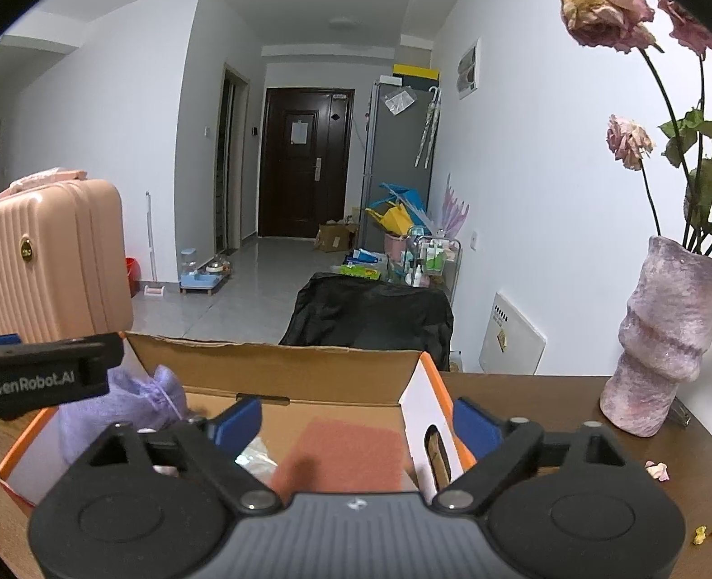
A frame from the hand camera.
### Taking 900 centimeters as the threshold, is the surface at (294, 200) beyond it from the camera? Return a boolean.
false

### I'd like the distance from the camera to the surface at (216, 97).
260 centimeters

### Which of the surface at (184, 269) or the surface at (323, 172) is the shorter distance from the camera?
the surface at (184, 269)

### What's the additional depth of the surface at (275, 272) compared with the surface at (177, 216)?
87 centimeters

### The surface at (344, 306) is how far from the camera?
108 centimeters

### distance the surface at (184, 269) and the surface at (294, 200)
225 centimeters

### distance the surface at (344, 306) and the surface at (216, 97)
273 centimeters

